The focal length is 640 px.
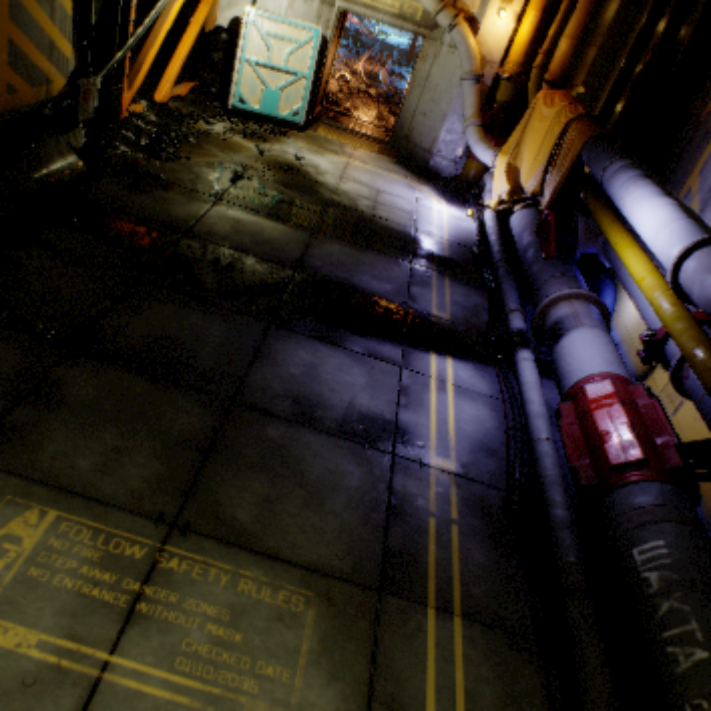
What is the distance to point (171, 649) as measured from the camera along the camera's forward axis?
367cm

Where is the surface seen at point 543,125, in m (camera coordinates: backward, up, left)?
(-11.52, 4.08, -3.31)

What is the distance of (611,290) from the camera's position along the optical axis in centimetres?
942

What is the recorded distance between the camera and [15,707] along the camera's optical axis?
3.17 m

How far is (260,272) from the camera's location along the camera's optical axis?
311 inches

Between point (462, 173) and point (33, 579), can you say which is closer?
point (33, 579)

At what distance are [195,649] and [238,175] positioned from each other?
811cm

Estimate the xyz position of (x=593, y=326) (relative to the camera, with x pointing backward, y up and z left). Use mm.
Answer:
(-7594, 339, -2750)

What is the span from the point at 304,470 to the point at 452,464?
4.83 ft

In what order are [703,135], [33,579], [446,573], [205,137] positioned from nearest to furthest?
[33,579] → [446,573] → [703,135] → [205,137]

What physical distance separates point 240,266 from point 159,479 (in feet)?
12.3

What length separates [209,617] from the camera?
3912mm

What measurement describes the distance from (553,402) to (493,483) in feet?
6.43

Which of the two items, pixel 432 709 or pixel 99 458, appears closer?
pixel 432 709

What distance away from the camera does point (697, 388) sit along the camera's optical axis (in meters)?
5.62

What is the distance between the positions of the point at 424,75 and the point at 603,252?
725cm

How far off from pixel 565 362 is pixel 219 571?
4.60 meters

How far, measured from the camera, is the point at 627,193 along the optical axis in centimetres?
718

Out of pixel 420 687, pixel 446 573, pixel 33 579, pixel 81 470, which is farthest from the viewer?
pixel 446 573

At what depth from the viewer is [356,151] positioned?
13972mm

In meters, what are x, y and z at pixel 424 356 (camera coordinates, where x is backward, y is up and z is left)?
(-7.42, -0.01, -0.78)

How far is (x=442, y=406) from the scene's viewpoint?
666cm

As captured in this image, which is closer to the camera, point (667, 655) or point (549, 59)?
point (667, 655)
